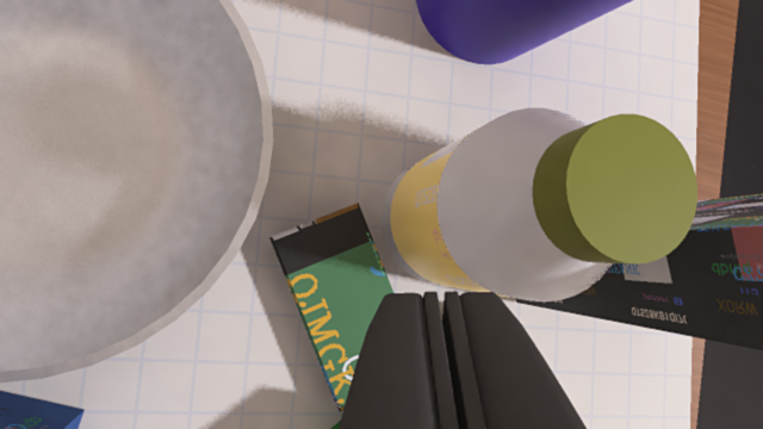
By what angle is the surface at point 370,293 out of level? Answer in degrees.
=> 0
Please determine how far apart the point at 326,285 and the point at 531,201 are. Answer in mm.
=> 94
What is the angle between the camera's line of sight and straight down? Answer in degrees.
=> 14
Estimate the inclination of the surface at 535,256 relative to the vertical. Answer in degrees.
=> 29
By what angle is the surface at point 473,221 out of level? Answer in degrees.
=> 61
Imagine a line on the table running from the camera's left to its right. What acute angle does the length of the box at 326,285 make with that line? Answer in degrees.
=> 68
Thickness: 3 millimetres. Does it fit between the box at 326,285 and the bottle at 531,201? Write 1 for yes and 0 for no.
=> 1
